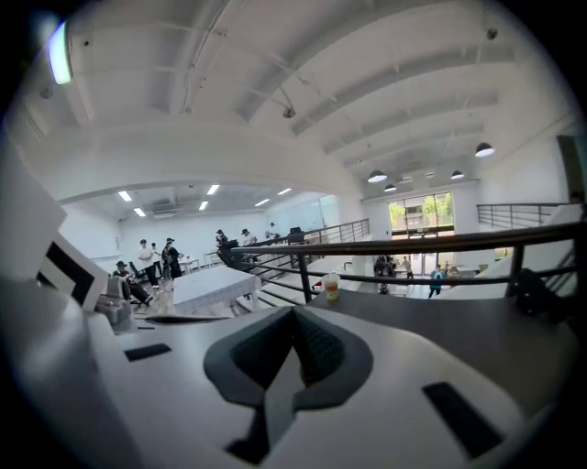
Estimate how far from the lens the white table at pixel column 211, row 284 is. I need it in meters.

1.273 meters

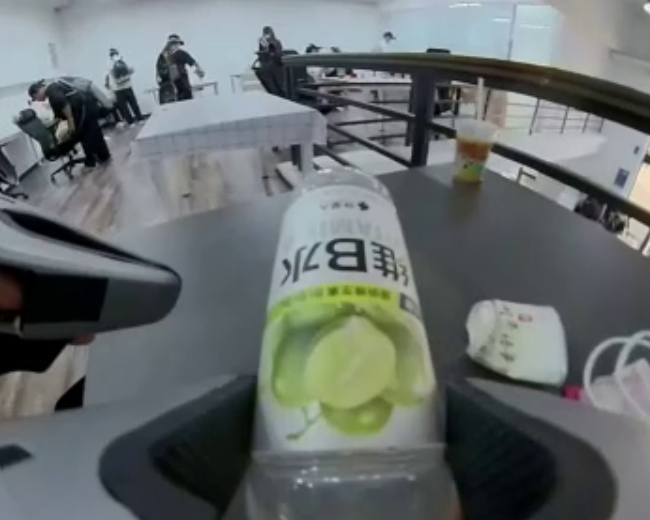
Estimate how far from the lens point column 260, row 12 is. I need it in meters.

5.112 meters

